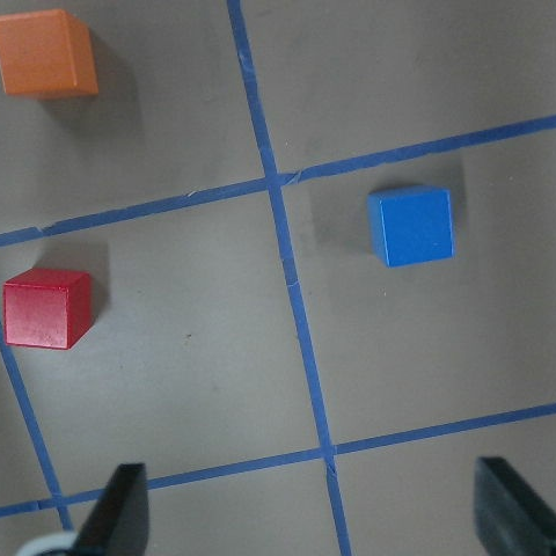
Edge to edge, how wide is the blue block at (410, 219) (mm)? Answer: 56 millimeters
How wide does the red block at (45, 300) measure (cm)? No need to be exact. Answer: 6 centimeters
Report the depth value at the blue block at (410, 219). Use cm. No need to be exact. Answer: 37 centimeters
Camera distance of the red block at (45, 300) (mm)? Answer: 384 millimeters
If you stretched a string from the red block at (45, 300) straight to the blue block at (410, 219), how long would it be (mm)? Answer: 262 millimeters
